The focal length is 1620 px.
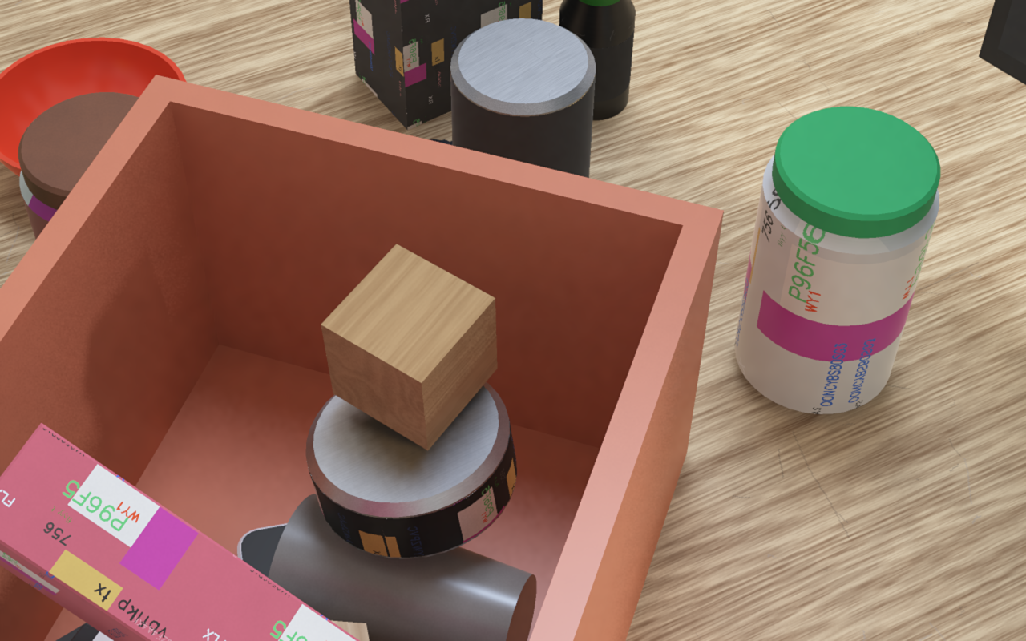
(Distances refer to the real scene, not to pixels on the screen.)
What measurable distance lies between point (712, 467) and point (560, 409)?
0.08m

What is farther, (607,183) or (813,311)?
(813,311)

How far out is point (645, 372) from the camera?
61.5 cm

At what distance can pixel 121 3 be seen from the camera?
3.360ft

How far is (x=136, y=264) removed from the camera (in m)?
0.72

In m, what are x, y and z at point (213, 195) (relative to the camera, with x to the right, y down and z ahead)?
(-0.138, -0.058, 0.751)

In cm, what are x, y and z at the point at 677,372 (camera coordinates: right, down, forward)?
(6.7, 2.1, 65.5)

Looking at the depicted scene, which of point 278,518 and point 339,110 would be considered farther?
point 339,110

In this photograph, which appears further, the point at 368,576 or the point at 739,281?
the point at 739,281

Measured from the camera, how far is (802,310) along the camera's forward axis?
0.76 meters

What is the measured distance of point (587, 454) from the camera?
0.80 metres

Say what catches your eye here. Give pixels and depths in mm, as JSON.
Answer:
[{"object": "jar", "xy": [835, 258], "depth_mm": 725}, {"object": "can", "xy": [411, 481], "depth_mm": 646}]

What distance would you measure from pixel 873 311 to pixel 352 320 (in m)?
0.26

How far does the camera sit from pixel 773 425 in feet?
2.66

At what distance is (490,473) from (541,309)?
0.361 ft

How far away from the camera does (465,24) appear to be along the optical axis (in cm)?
91.9

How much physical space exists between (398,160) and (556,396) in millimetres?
152

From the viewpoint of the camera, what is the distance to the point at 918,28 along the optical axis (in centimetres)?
101.5
